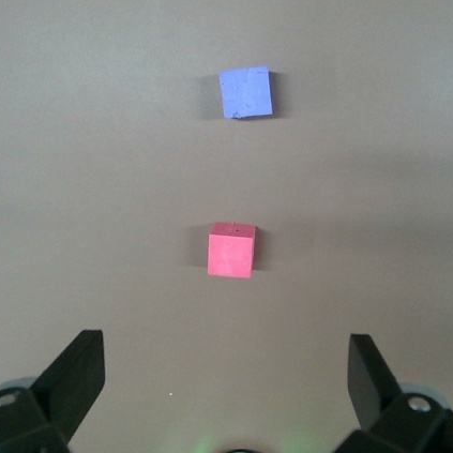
After mirroring the image top-to-bottom, which would appear higher, the pinkish-red block located at [231, 239] or the purple-blue block located at [245, 88]?
Options: the pinkish-red block | the purple-blue block
-> the pinkish-red block
If this image loads line by line from the bottom up, which of the pinkish-red block located at [231, 239] or the purple-blue block located at [245, 88] appears on screen first?
Options: the purple-blue block | the pinkish-red block
-> the pinkish-red block
